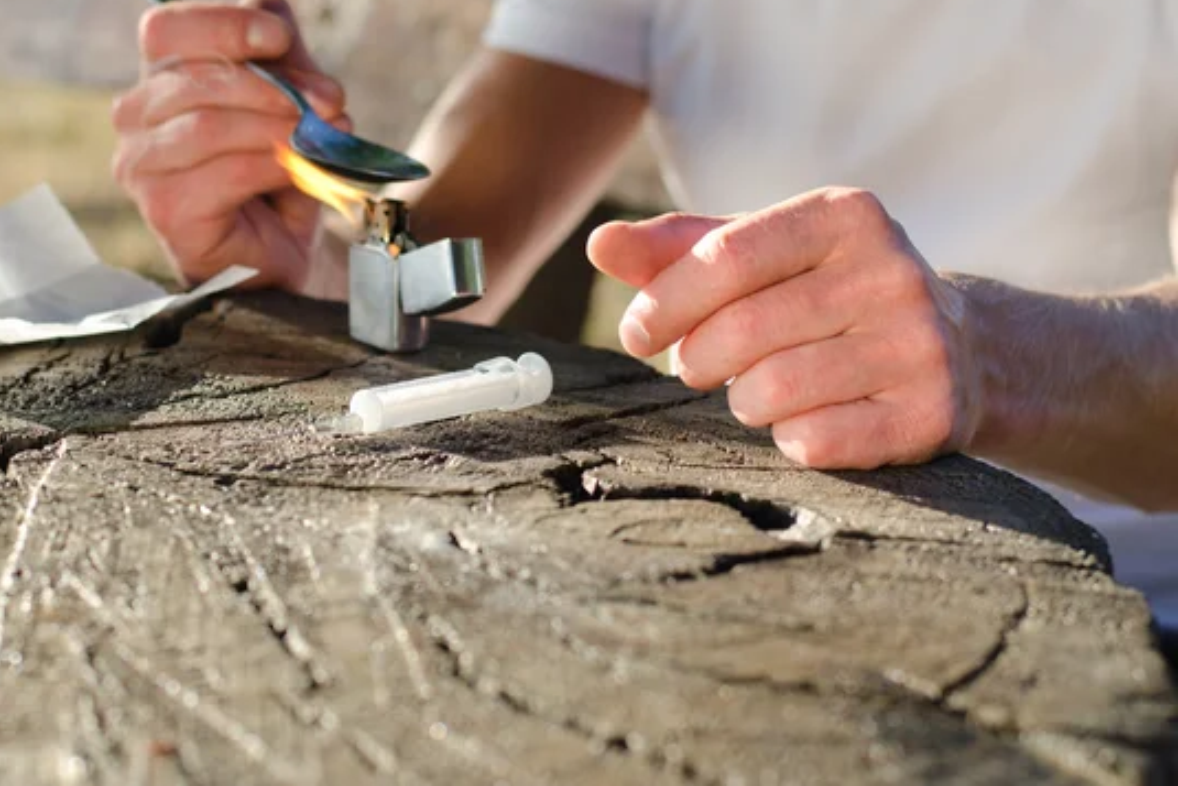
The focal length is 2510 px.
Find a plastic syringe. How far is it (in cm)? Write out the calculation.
Position in the image: (450, 395)
Edges: (329, 423), (551, 375)
Span in the image = sqrt((551 - 329)^2 + (423 - 375)^2) = 227 px
True span ≈ 7.2 cm
Depth = focal length * true span / span in the image = 2510 * 7.2 / 227 = 79.6 cm
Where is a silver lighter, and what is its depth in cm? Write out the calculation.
Position in the image: (406, 280)
Edges: (357, 340), (445, 238)
Span in the image = sqrt((445 - 357)^2 + (340 - 238)^2) = 135 px
True span ≈ 4.6 cm
Depth = focal length * true span / span in the image = 2510 * 4.6 / 135 = 85.5 cm
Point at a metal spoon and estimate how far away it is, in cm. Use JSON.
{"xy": [315, 128], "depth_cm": 92.5}
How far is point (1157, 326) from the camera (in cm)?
86.5
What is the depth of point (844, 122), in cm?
110.6
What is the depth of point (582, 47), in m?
1.159
